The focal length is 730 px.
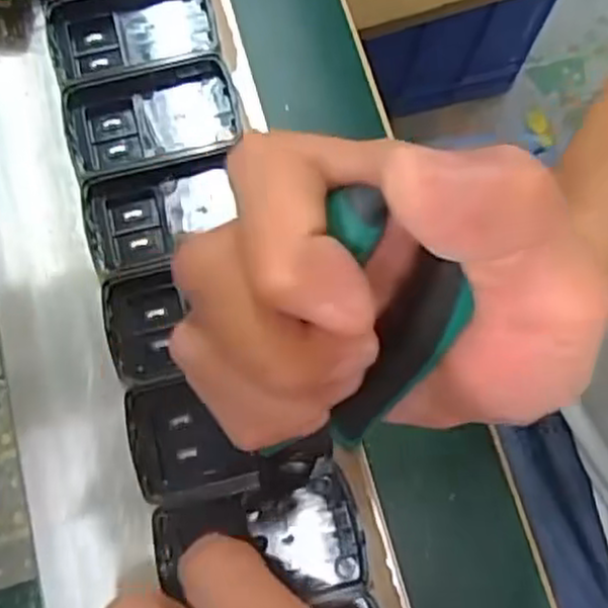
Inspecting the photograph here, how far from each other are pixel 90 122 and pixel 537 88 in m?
1.034

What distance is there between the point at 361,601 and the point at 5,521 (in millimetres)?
152

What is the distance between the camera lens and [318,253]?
0.149m

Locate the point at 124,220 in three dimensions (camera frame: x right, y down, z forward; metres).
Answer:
(-0.073, -0.034, 0.288)

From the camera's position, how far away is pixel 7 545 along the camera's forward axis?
29.5 cm

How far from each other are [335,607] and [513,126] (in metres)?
1.049

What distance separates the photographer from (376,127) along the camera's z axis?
1.199ft

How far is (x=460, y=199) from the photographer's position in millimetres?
144

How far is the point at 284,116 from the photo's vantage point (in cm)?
36.5

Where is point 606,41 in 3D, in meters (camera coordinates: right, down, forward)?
(0.492, -0.432, 1.230)

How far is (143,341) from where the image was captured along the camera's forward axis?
27.8cm

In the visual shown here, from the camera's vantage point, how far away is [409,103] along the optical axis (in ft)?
3.691

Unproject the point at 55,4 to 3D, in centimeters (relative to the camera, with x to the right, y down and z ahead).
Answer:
(-10.7, -12.9, 29.9)

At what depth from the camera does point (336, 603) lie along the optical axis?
0.824 ft

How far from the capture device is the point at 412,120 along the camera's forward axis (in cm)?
115.1

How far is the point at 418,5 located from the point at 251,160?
565 millimetres
